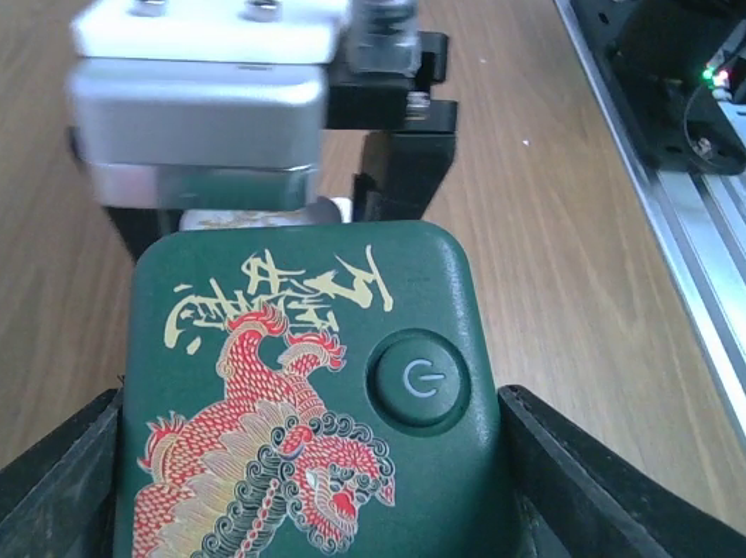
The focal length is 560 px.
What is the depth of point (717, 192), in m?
0.34
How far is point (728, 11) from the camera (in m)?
0.34
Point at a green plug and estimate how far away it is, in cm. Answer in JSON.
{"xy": [296, 389], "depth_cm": 7.9}
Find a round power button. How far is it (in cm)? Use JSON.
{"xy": [425, 383], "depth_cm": 7.9}
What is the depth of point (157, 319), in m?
0.08
